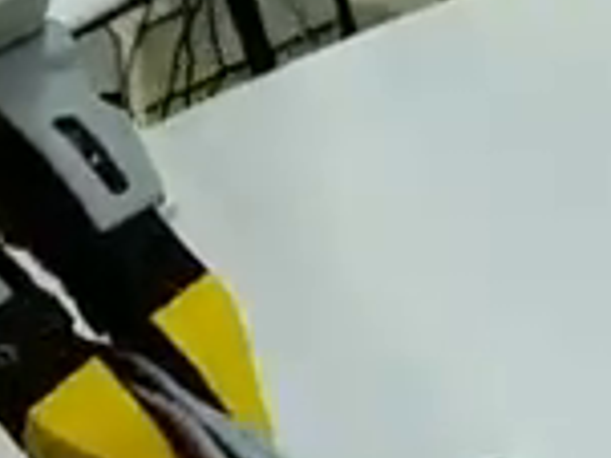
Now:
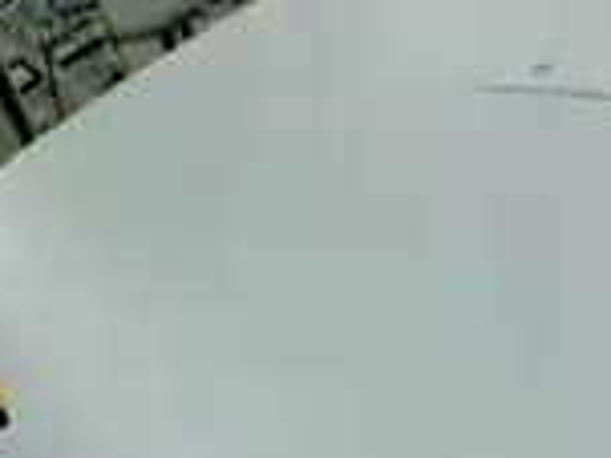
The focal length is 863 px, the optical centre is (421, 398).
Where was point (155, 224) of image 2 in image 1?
[551, 153]
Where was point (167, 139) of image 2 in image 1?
[555, 65]
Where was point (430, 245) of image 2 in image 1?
out of view
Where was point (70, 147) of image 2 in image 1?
[446, 36]
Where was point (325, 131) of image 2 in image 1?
out of view
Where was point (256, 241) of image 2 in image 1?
out of view
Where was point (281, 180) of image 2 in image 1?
out of view
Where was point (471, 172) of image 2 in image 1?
out of view
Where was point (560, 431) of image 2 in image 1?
out of view
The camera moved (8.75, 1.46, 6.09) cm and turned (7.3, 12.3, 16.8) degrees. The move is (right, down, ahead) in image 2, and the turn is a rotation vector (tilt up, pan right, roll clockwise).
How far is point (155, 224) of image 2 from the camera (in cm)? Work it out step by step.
Same point in image 1: (551, 153)
Lens distortion: too large to triangulate
Depth by eye ~ 49.0 cm
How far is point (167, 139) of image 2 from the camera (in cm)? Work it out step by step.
Same point in image 1: (555, 65)
Lens distortion: too large to triangulate
Depth by eye ~ 60.0 cm
